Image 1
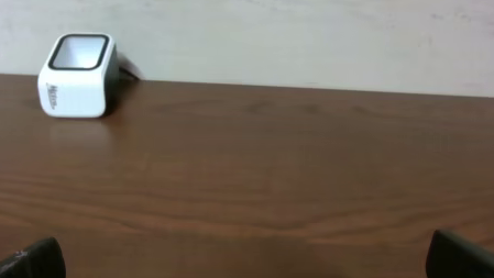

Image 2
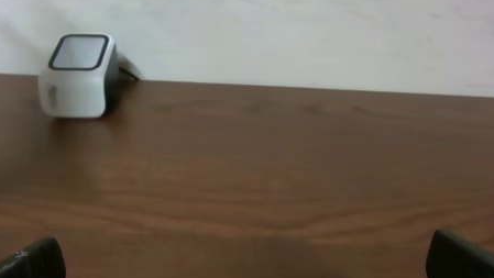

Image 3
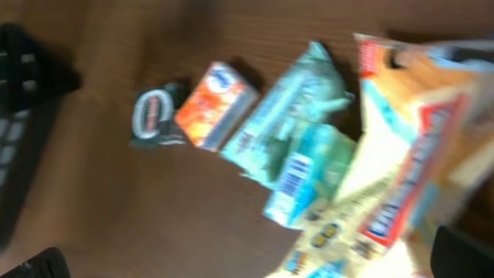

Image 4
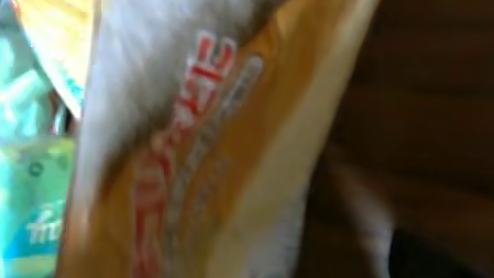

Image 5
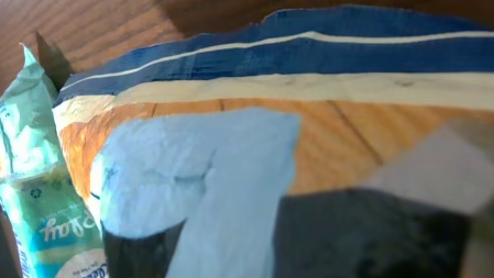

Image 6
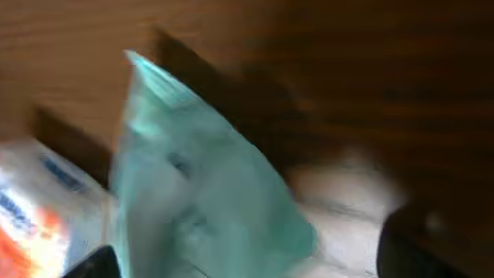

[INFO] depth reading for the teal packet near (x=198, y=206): 0.08 m.
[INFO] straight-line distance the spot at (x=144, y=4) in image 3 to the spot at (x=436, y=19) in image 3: 0.37 m.
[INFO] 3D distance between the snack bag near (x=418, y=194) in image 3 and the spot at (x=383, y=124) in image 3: 0.07 m.
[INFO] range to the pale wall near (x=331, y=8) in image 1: 0.54 m.
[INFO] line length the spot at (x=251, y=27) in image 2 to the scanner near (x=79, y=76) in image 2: 0.26 m.
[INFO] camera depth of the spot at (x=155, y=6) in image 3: 0.47 m.
